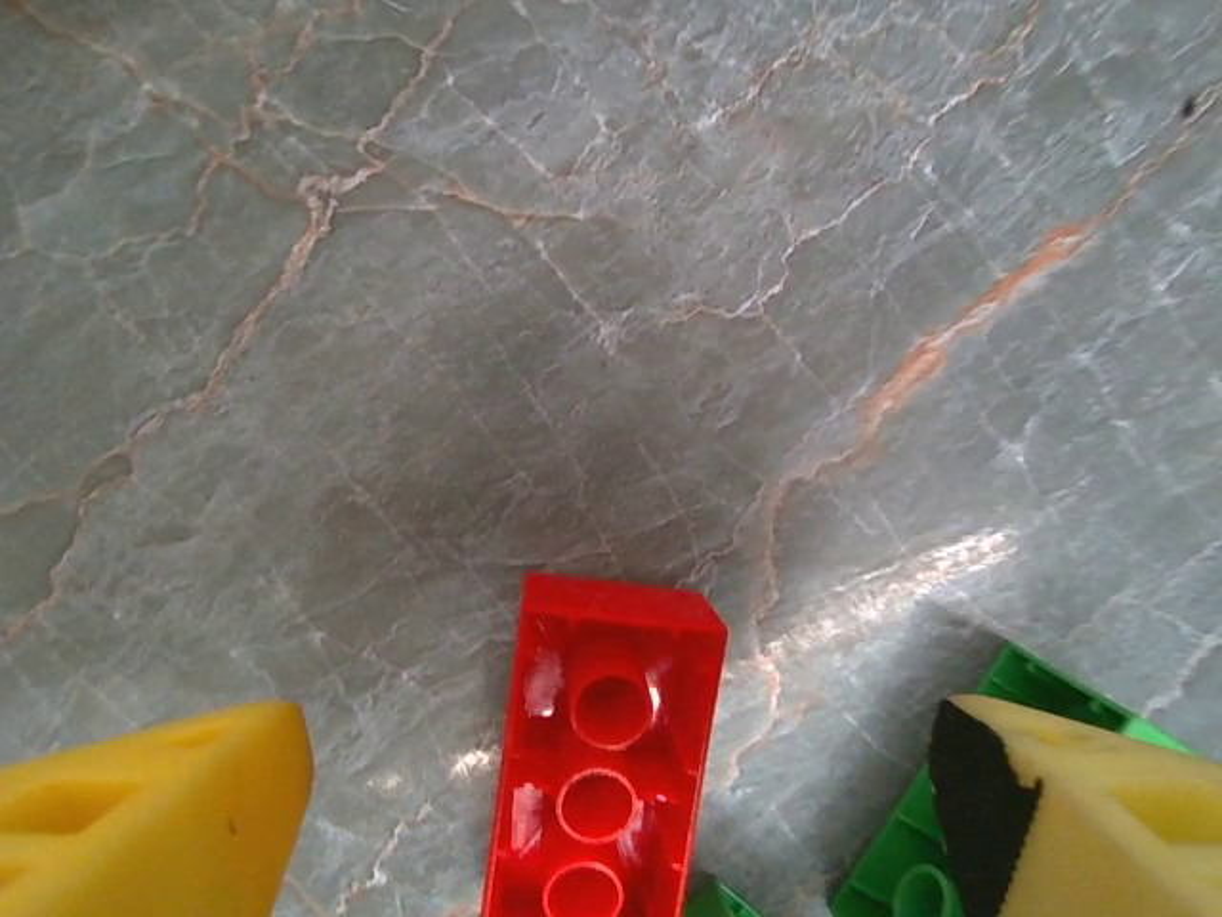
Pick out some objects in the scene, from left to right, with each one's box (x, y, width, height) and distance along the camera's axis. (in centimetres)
1. red toy brick: [483, 573, 244, 344]; 12.0 cm
2. green toy brick: [831, 646, 359, 271]; 14.0 cm

